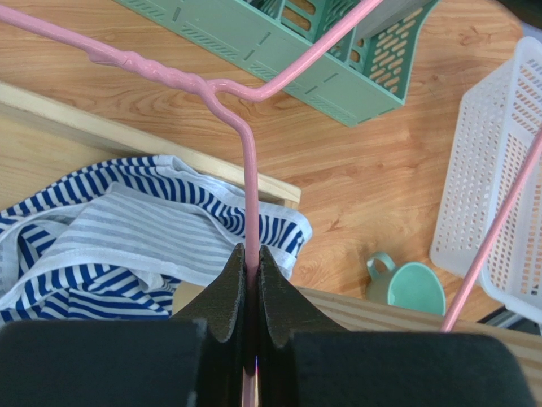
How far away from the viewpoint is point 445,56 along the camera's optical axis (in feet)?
1.88

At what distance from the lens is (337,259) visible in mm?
448

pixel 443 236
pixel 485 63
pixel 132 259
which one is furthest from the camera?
pixel 485 63

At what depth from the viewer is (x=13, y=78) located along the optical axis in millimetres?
304

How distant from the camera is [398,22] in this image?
1.475 ft

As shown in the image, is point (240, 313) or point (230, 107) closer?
point (240, 313)

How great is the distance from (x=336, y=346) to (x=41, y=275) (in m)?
0.26

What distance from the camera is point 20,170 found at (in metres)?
0.30

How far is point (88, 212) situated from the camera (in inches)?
10.16

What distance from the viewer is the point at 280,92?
1.410ft

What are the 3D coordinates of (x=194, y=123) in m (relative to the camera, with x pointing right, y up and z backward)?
(-0.080, 0.083, -0.378)

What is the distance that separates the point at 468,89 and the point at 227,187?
18.18 inches

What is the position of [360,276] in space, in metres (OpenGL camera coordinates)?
(0.111, -0.091, -0.462)

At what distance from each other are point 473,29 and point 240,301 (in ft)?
2.29

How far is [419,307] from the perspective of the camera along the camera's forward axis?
1.497 ft

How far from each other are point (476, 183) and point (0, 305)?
0.50m

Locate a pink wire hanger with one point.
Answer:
(251, 170)

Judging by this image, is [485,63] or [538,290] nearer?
[538,290]
